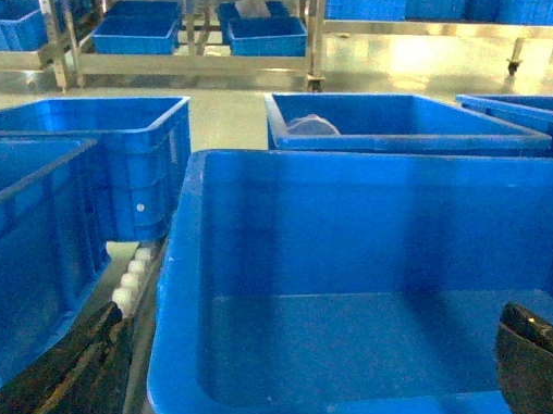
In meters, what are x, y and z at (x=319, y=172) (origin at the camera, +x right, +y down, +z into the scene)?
(0.041, -0.033, 0.427)

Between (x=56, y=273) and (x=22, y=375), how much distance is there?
0.40 m

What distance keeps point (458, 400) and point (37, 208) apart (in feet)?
1.23

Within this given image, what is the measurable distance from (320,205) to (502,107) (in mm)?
570

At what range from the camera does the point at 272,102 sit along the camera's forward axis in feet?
2.82

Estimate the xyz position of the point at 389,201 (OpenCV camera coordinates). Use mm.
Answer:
(114, -5, 450)

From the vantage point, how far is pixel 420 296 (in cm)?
49.0

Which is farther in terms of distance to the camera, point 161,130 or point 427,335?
point 161,130

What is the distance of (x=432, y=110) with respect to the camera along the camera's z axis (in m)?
0.90

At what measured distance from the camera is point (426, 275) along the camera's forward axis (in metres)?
0.49

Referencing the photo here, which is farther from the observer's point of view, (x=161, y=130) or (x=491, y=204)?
(x=161, y=130)

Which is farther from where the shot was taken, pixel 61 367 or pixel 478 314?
pixel 478 314

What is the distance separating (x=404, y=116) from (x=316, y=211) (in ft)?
2.08

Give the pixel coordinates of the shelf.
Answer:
[189,17]

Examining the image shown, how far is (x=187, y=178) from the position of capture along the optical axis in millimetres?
336

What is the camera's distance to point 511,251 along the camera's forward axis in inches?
19.37

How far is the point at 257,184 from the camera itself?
1.384 ft

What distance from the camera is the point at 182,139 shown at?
32.27 inches
